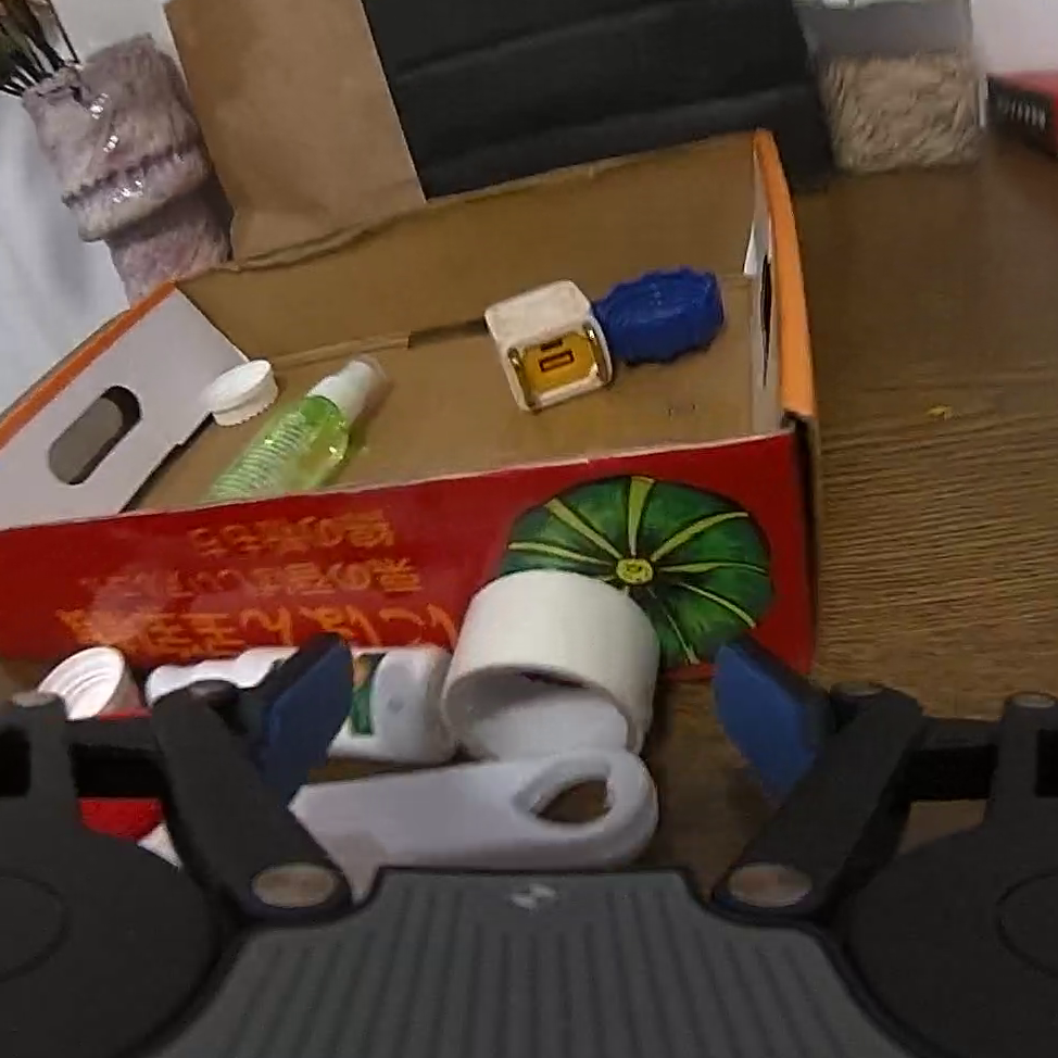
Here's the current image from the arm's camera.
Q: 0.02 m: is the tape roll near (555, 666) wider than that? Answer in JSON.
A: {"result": true}
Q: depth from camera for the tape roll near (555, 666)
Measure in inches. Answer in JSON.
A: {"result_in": 6}
